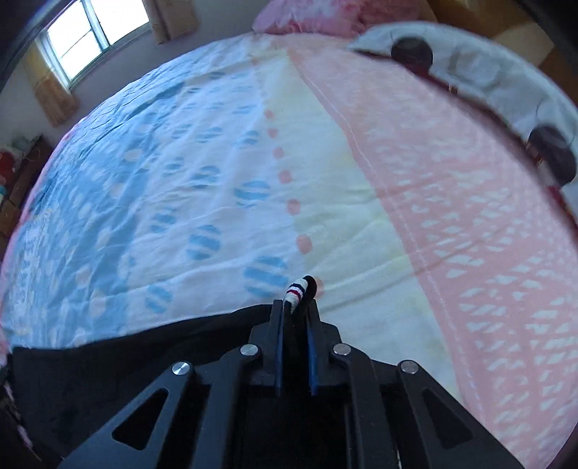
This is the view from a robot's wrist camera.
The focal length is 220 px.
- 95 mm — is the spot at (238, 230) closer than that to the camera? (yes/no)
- No.
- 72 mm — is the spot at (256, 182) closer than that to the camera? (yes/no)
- No.
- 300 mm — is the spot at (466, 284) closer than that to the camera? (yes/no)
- Yes.
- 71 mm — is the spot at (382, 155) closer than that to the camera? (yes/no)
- No.
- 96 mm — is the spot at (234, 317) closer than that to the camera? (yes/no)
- No.
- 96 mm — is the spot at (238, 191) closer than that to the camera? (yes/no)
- No.
